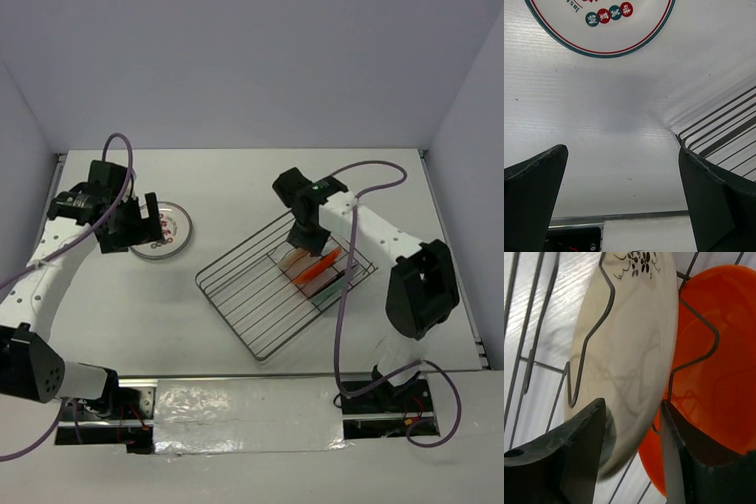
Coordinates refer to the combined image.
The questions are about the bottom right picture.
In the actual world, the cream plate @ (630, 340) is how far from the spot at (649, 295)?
Around 2.8 centimeters, point to point.

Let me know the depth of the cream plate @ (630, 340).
Roughly 15.1 centimeters from the viewpoint.

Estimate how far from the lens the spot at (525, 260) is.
That's 21.4 centimeters.

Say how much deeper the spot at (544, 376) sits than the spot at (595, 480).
Depth difference is 14.1 centimeters.

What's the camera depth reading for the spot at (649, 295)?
Depth: 13.5 centimeters.

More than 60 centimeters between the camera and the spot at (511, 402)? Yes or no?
No.

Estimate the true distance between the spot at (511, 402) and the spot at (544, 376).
approx 5.0 centimeters

